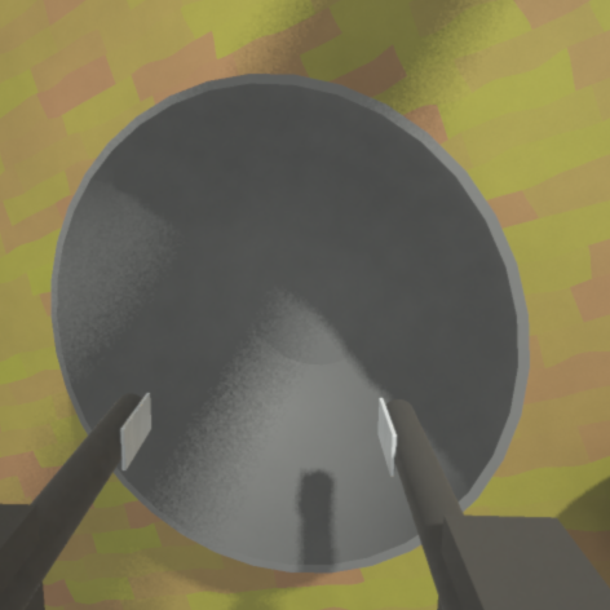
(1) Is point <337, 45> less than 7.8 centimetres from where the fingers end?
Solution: No
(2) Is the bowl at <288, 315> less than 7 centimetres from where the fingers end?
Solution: No
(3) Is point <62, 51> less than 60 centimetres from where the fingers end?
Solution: Yes
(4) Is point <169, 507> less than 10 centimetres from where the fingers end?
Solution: Yes
